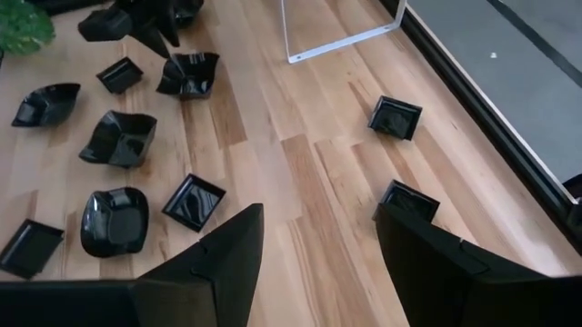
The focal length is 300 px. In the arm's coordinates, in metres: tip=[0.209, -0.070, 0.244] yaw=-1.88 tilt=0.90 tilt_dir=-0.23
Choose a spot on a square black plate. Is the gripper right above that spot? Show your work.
Square black plate: pixel (35, 241)
Spot straight below the gripper: (327, 296)
Gap right in the picture ≈ -0.369 m
Gap up in the picture ≈ 0.063 m
Picture right, in the arm's axes = (cos(yaw), sin(yaw)) = (cos(-1.88), sin(-1.88)) = (-0.304, -0.953)
Picture up, in the arm's axes = (-sin(yaw), cos(yaw)) = (0.953, -0.304)
Move = gap right * picture right + gap up * picture up = -0.369 * (-0.304, -0.953) + 0.063 * (0.953, -0.304) = (0.172, 0.333) m
New position = tip + move = (0.209, -0.070) + (0.172, 0.333) = (0.381, 0.263) m
Length of the move = sqrt(0.172^2 + 0.333^2) = 0.375 m
Lined up (within 0.02 m)? 0.375 >= 0.02, so no
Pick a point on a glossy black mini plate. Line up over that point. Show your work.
Glossy black mini plate: pixel (395, 114)
Spot straight below the gripper: (327, 296)
Gap right in the picture ≈ 0.109 m
Gap up in the picture ≈ 0.237 m
Picture right, in the arm's axes = (cos(yaw), sin(yaw)) = (cos(-1.88), sin(-1.88)) = (-0.304, -0.953)
Picture up, in the arm's axes = (-sin(yaw), cos(yaw)) = (0.953, -0.304)
Move = gap right * picture right + gap up * picture up = 0.109 * (-0.304, -0.953) + 0.237 * (0.953, -0.304) = (0.193, -0.176) m
New position = tip + move = (0.209, -0.070) + (0.193, -0.176) = (0.402, -0.246) m
Length of the move = sqrt(0.193^2 + (-0.176)^2) = 0.261 m
Lined up before moving (within 0.02 m)? 0.261 >= 0.02, so no
